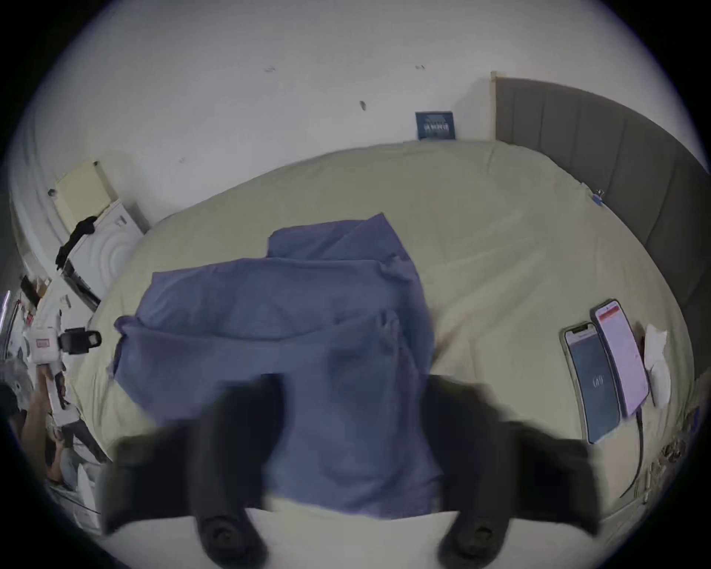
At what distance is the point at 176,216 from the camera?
95.3 centimetres

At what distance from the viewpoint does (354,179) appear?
55.1 centimetres

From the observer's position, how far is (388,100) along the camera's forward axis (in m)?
0.666

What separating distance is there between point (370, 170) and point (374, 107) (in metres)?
0.430

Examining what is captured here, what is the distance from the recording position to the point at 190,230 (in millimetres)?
646

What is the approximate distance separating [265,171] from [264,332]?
964 mm

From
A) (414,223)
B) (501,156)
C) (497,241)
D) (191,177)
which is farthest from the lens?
(191,177)

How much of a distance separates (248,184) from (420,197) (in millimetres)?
876

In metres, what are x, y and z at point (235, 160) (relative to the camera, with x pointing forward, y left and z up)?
(0.834, 0.610, 0.633)

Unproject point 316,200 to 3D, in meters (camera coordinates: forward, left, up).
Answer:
(0.502, 0.099, 0.214)

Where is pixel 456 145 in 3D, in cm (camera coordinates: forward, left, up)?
(65.9, -40.1, 55.5)

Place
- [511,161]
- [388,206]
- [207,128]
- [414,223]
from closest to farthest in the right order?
[414,223] → [388,206] → [511,161] → [207,128]

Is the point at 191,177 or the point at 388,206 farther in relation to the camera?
the point at 191,177

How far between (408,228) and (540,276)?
226 mm

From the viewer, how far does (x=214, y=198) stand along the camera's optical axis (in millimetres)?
913

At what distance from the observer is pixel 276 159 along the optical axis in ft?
2.811

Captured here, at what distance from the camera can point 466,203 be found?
1.174 feet

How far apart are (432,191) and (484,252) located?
0.214 metres

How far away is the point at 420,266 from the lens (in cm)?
28.2

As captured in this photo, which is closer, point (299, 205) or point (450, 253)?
point (450, 253)

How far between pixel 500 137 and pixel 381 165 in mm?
648

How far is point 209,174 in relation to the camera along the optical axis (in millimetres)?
870

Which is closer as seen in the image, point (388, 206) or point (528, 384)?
point (528, 384)
